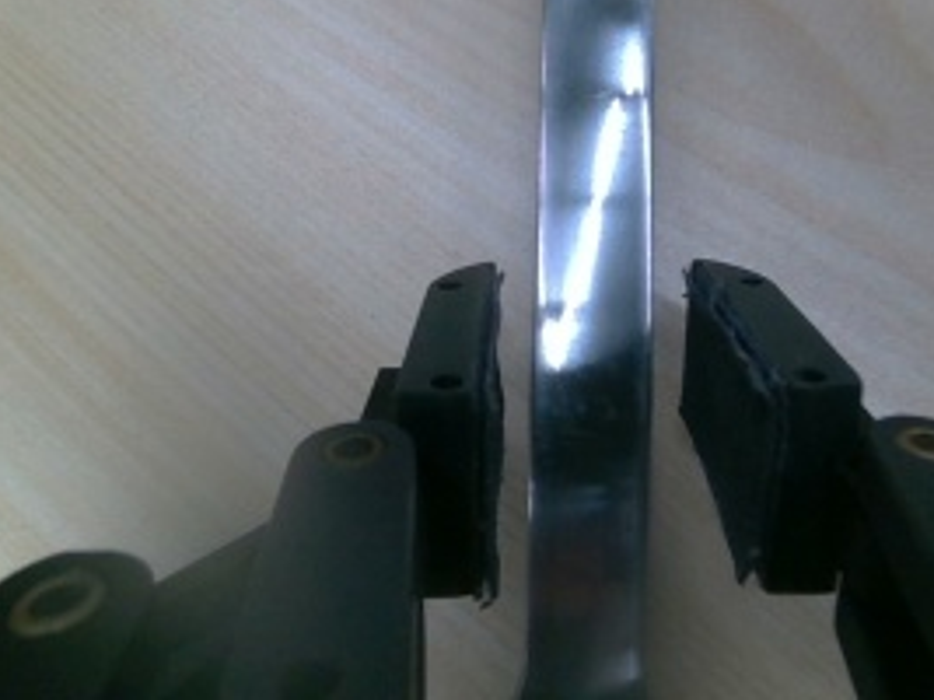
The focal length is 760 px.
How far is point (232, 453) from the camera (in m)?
0.120
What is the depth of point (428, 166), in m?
0.125
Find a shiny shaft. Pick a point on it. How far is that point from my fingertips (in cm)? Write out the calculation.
Where the fingertips would meet: at (587, 323), depth ≈ 11.2 cm
Shiny shaft: at (592, 323), depth ≈ 9.3 cm
Ahead = object depth - fingertip depth = 9.3 - 11.2 = -1.9 cm
Right of the fingertips ≈ -0.1 cm
Down from the fingertips ≈ -0.1 cm
Distance = √(ahead² + right² + down²) = √((-1.9)² + (-0.1)² + (-0.1)²) = 1.9 cm
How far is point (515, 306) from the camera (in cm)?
12.0
